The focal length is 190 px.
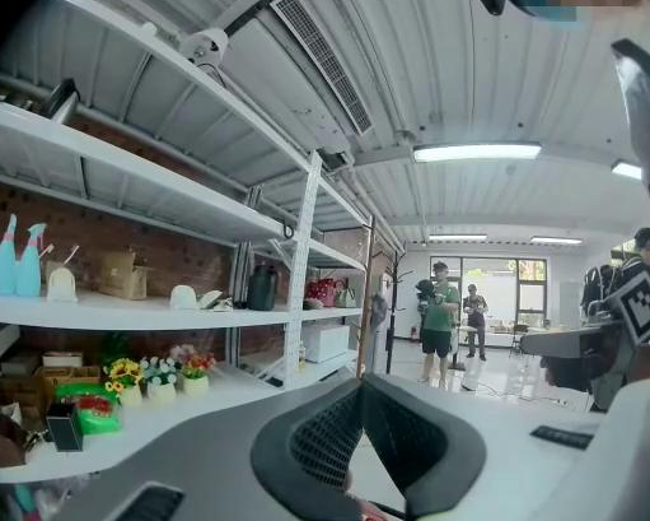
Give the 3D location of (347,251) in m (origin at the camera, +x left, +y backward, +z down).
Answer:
(-0.348, -2.967, -0.142)

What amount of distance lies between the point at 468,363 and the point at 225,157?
4513 mm

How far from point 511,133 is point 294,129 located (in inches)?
85.44

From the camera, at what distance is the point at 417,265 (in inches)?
195.05

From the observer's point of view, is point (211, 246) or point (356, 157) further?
point (356, 157)

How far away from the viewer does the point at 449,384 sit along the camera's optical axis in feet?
6.518

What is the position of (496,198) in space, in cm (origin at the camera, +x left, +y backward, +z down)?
(-271.6, -236.0, -112.4)

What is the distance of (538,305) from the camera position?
3337 millimetres

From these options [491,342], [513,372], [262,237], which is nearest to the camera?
[262,237]

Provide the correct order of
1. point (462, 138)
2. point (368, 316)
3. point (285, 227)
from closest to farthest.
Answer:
point (285, 227) → point (368, 316) → point (462, 138)

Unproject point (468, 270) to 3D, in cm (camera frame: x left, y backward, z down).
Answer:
(-402.0, -451.6, 19.8)

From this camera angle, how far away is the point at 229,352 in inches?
48.82

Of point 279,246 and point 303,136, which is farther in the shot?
point 303,136

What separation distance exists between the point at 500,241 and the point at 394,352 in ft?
13.782

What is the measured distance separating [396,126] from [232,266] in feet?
6.633

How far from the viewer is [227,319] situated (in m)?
0.681

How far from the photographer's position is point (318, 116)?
146.3cm

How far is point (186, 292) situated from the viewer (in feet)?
2.268

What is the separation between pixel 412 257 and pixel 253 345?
4755mm

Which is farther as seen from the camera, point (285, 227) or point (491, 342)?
point (491, 342)

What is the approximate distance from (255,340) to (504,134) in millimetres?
3151

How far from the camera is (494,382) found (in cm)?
179.8

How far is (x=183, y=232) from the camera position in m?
1.058
